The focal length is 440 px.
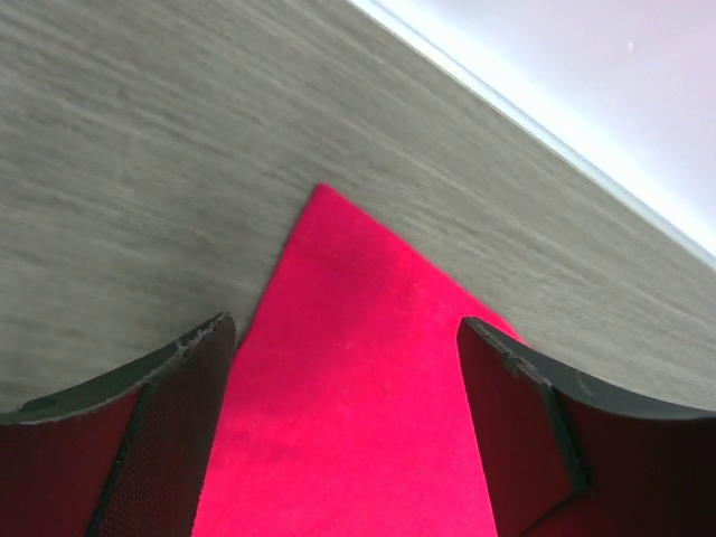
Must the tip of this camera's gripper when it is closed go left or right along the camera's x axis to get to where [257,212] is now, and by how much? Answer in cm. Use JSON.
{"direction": "left", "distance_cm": 3.2}

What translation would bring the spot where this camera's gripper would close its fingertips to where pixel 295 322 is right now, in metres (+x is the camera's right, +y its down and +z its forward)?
(-0.020, 0.001, 0.014)

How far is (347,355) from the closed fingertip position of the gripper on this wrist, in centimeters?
2.9

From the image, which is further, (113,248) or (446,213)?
(446,213)

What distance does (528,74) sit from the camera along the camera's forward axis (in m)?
0.19

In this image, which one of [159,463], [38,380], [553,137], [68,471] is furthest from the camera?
[553,137]

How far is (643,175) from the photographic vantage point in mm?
237

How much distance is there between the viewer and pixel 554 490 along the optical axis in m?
0.08

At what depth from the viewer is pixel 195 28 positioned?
0.459ft

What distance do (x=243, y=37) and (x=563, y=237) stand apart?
0.575 ft

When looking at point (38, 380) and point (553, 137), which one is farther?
point (553, 137)

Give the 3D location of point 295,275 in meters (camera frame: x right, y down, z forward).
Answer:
(-0.023, 0.002, 0.162)

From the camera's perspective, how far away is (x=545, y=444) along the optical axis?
3.30 inches

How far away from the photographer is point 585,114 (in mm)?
203

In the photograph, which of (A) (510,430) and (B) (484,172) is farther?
(B) (484,172)

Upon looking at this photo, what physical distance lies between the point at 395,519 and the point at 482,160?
16.3cm

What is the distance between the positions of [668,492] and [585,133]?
201 millimetres

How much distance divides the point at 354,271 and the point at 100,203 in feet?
0.29

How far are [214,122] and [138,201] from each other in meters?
0.04

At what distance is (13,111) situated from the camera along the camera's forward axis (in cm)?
12.1

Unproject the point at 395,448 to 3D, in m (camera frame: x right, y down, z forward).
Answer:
(0.016, 0.076, 0.188)

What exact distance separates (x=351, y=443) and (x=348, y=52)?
0.502ft

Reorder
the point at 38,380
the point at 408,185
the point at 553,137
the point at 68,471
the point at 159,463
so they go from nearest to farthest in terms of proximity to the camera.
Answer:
the point at 68,471
the point at 159,463
the point at 38,380
the point at 408,185
the point at 553,137

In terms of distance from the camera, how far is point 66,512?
64 millimetres

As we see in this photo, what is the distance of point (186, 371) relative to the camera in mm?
104

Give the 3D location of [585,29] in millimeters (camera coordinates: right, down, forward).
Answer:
(81, -86, 155)

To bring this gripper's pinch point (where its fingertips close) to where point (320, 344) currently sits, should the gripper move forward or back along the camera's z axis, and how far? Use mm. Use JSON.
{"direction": "forward", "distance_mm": 19}
